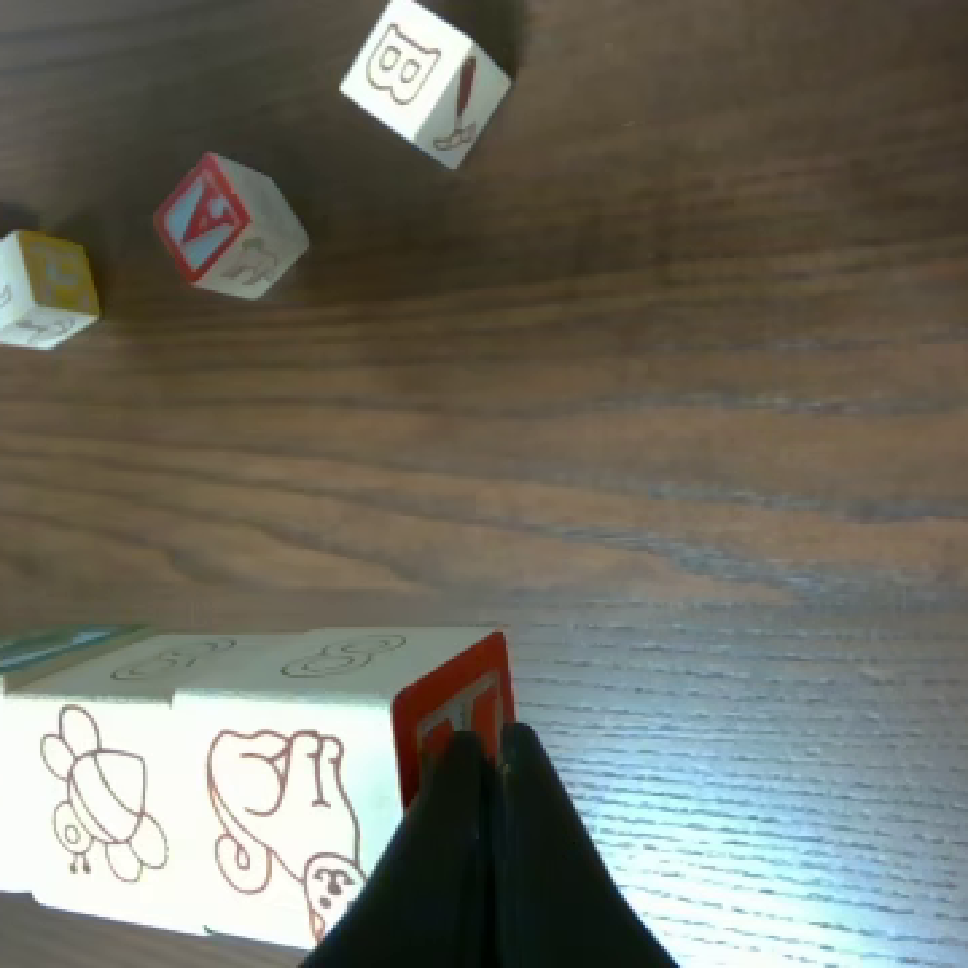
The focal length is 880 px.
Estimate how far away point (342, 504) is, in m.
0.280
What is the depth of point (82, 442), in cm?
32.9
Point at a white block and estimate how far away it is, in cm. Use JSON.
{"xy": [30, 278], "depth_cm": 29.9}
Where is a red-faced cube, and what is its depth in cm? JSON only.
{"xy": [235, 237], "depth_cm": 25.9}
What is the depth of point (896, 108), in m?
0.210
